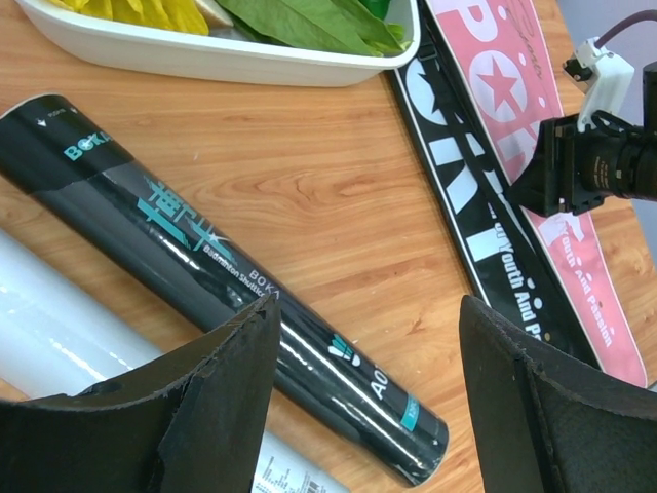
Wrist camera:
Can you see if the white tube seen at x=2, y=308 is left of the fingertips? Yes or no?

yes

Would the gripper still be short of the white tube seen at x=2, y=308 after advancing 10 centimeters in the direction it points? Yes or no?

no

